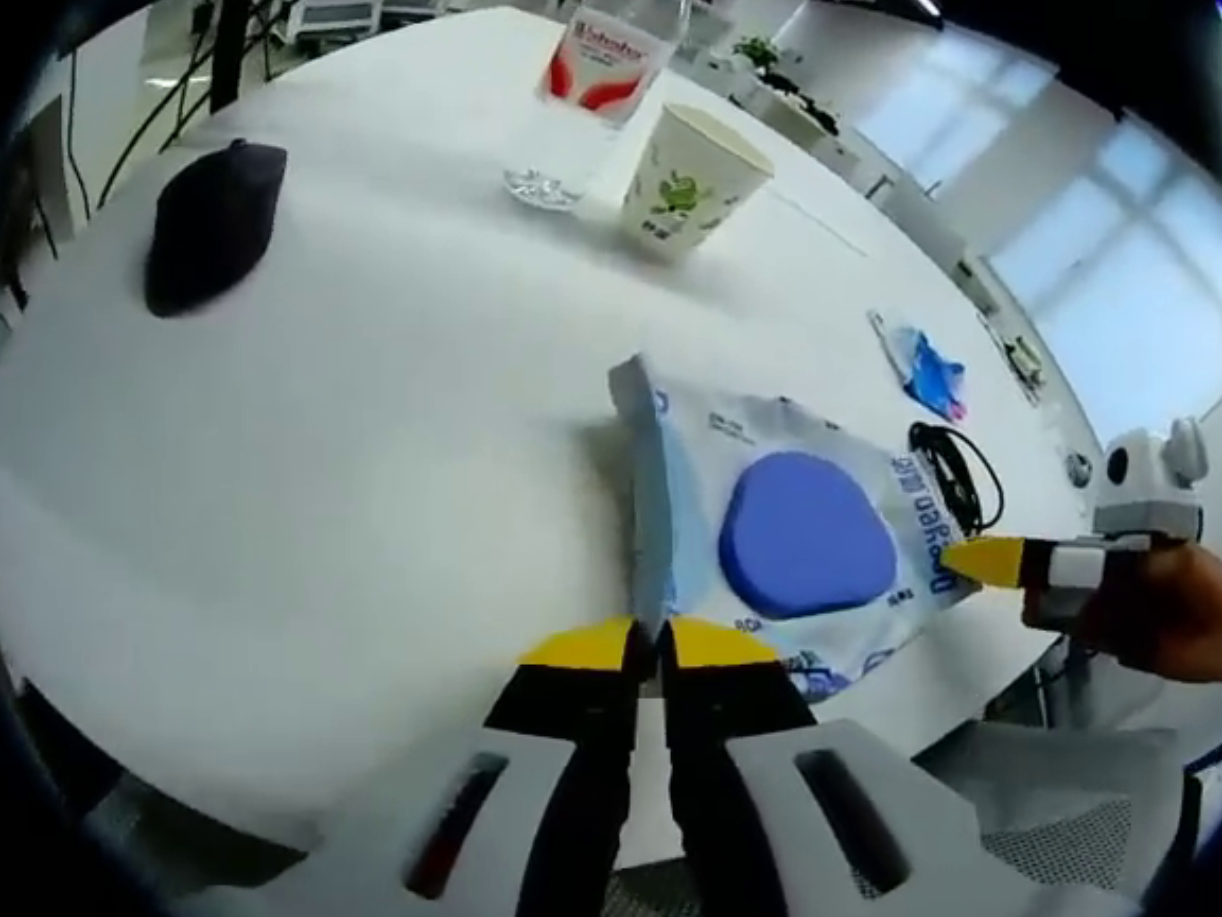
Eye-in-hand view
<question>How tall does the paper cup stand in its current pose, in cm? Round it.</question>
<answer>8 cm</answer>
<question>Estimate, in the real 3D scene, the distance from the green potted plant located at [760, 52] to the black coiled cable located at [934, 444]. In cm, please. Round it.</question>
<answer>379 cm</answer>
